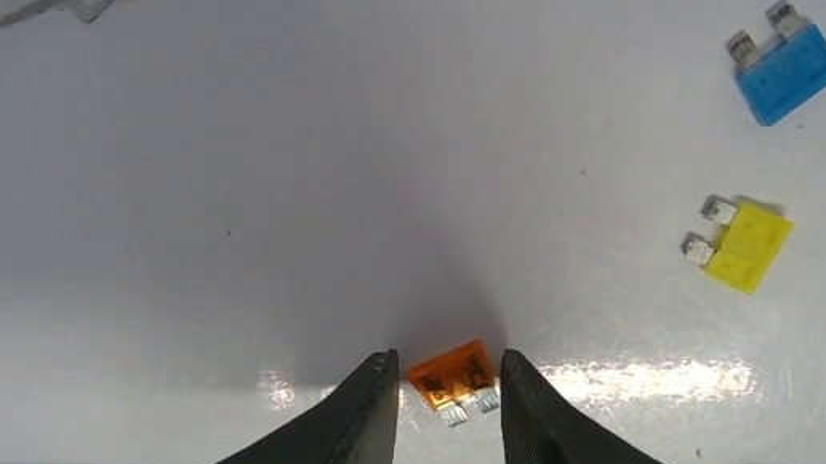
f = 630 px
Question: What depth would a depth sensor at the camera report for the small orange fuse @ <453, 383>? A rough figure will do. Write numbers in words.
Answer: one hundred fifty millimetres

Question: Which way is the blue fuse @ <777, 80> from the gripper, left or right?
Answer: right

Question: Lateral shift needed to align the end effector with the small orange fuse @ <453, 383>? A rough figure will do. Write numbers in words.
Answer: eight millimetres to the right

